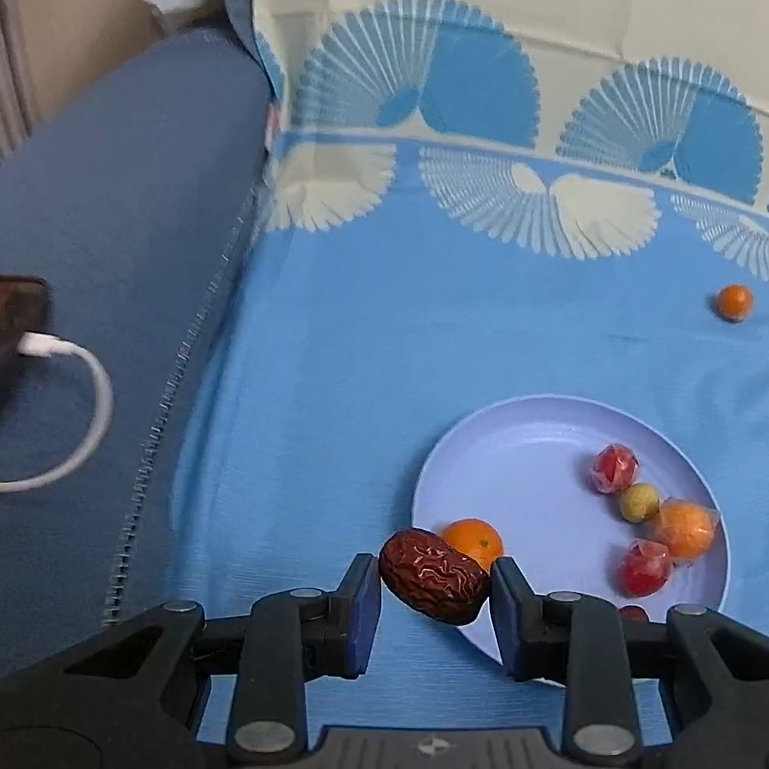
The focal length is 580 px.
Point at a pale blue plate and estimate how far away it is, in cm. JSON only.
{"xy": [508, 466], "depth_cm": 36.6}
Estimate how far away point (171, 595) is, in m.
0.28
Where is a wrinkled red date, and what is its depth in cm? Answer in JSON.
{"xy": [444, 584], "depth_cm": 13.9}
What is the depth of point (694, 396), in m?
0.43
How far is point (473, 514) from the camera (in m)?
0.34
